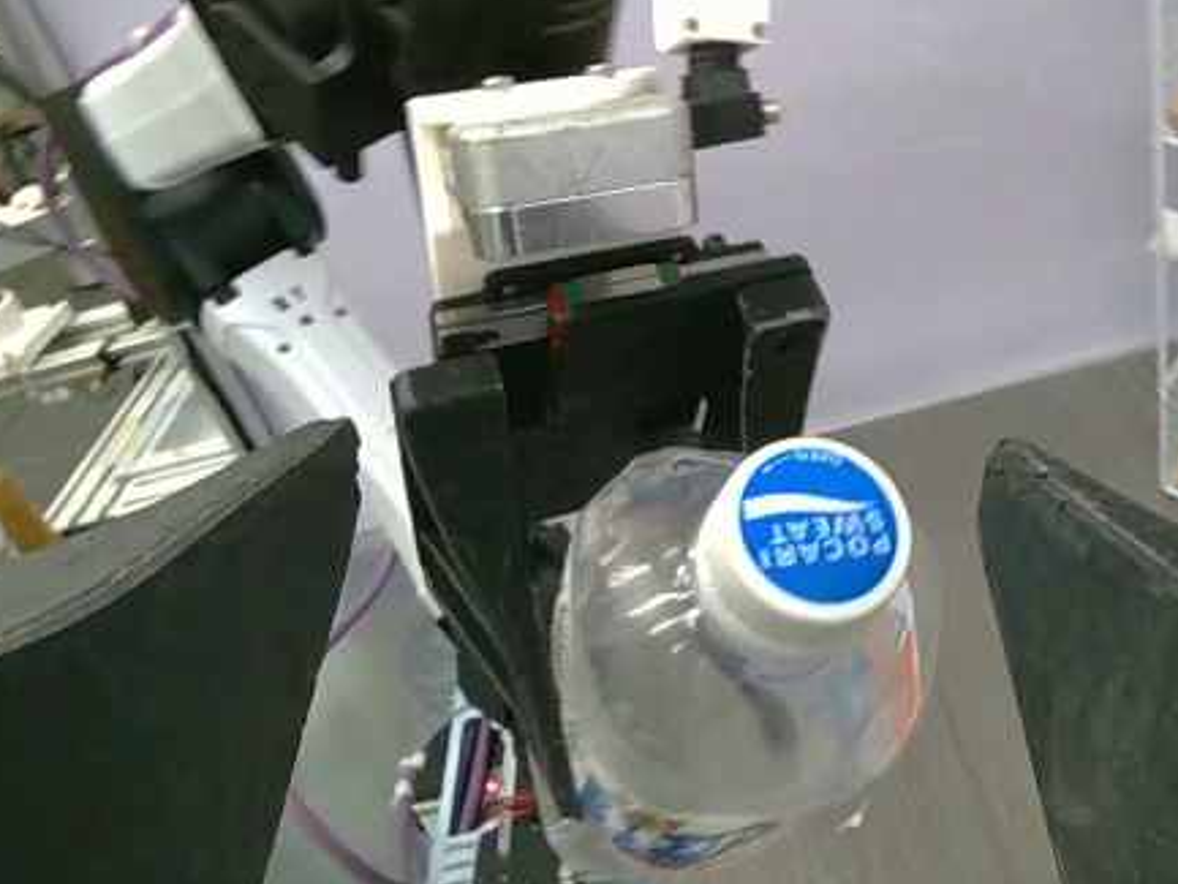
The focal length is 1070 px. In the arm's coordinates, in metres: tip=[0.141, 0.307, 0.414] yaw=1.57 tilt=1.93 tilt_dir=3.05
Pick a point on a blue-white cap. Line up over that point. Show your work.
Blue-white cap: at (806, 531)
Spot straight below the gripper: (712, 625)
Gap right in the image ≈ 0.017 m
Gap up in the image ≈ -0.003 m
Image right, in the arm's axes = (cos(yaw), sin(yaw)) = (cos(1.57), sin(1.57)) = (0.001, 1.000)
Image up, in the arm's axes = (-sin(yaw), cos(yaw)) = (-1.000, 0.001)
Move = gap right × image right + gap up × image up = 0.017 × (0.001, 1.000) + (-0.003) × (-1.000, 0.001) = (0.003, 0.017) m
Goal = tip + move = (0.141, 0.307) + (0.003, 0.017) = (0.144, 0.324) m
Length of the move = √(0.003² + 0.017²) = 0.017 m
Lined up before the move (within 0.02 m)? 0.017 < 0.02, so yes
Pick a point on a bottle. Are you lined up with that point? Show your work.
Bottle: at (746, 618)
Spot straight below the gripper: (712, 625)
Gap right in the image ≈ 0.006 m
Gap up in the image ≈ -0.007 m
Image right, in the arm's axes = (cos(yaw), sin(yaw)) = (cos(1.57), sin(1.57)) = (0.001, 1.000)
Image up, in the arm's axes = (-sin(yaw), cos(yaw)) = (-1.000, 0.001)
Move = gap right × image right + gap up × image up = 0.006 × (0.001, 1.000) + (-0.007) × (-1.000, 0.001) = (0.007, 0.006) m
Goal = tip + move = (0.141, 0.307) + (0.007, 0.006) = (0.148, 0.313) m
Length of the move = √(0.007² + 0.006²) = 0.009 m
Lined up (within 0.02 m)? 0.009 < 0.02, so yes
